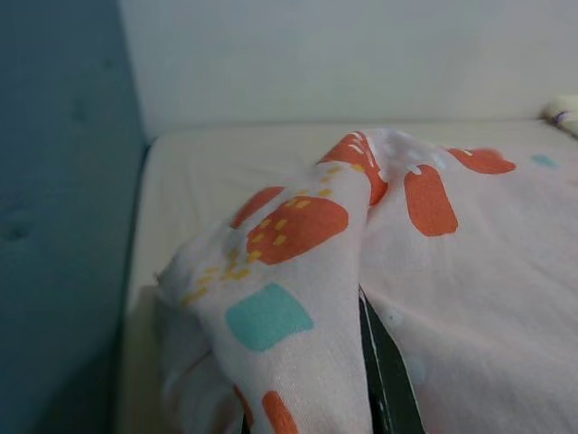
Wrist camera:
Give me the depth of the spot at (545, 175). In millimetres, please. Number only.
146
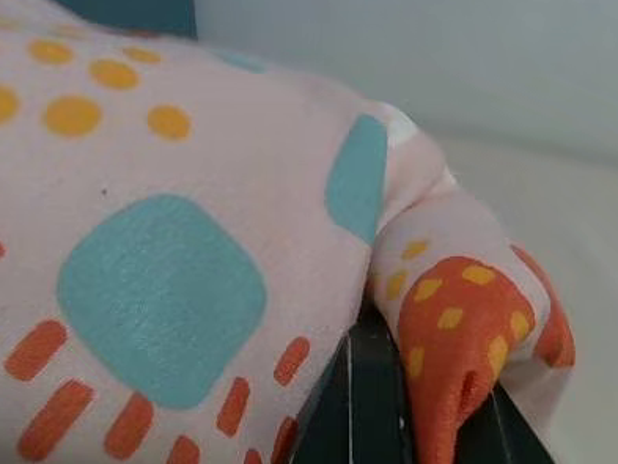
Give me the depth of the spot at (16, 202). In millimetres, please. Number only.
76
